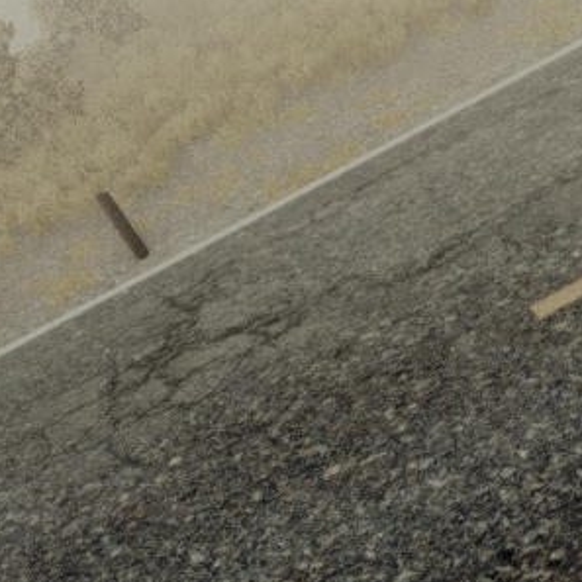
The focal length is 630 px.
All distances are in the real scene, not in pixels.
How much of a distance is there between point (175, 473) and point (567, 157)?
517 centimetres

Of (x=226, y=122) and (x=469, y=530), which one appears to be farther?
(x=226, y=122)

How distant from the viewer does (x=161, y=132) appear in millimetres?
10794

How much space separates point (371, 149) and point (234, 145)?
8.26ft

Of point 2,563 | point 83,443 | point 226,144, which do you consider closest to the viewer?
point 2,563

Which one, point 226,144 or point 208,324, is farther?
point 226,144

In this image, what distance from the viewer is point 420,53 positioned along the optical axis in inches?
397

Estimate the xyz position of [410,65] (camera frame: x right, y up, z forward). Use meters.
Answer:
(1.83, 3.27, 9.94)

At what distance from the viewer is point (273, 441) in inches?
213

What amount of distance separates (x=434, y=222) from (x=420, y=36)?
490cm

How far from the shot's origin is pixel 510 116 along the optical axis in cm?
777

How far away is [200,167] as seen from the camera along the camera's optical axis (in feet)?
32.5

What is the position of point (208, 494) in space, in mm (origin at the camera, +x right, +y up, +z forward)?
(-703, -1773, 5254)

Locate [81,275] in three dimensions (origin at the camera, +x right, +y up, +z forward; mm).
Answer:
(-2754, 136, 8699)

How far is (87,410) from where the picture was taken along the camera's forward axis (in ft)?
21.7

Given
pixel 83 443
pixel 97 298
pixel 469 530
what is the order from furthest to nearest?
1. pixel 97 298
2. pixel 83 443
3. pixel 469 530

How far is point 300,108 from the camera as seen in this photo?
387 inches

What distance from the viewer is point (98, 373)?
701 centimetres

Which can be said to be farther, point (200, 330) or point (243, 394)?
point (200, 330)

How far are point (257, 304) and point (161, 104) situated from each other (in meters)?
6.15

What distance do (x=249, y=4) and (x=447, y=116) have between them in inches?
266

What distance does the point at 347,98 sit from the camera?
9888mm

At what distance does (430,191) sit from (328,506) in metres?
3.96
